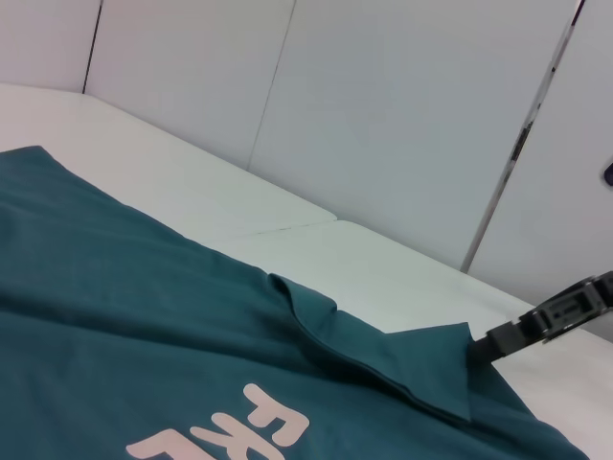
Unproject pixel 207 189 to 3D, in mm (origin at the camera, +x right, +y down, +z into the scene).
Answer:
(-125, -60, 784)

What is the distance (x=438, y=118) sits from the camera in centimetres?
80.8

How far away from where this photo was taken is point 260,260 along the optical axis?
1.965 ft

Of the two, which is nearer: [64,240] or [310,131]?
[64,240]

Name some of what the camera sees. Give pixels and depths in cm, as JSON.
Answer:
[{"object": "shirt", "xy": [145, 327], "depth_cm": 37.4}]

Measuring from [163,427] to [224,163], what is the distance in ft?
2.277

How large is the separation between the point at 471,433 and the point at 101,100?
0.947m

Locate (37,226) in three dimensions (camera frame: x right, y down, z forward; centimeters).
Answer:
(-21.8, -0.6, 49.0)

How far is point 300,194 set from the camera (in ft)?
3.043

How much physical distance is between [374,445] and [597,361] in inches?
15.46

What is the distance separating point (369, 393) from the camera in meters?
0.402

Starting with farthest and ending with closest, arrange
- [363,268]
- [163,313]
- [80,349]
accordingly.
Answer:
[363,268]
[163,313]
[80,349]

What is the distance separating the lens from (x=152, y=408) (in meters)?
0.324

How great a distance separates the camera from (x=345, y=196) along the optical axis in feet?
2.921

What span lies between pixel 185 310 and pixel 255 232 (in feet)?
0.815

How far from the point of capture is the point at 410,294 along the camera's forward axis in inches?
25.53

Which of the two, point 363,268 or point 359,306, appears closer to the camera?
point 359,306

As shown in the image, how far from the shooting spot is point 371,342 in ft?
1.452
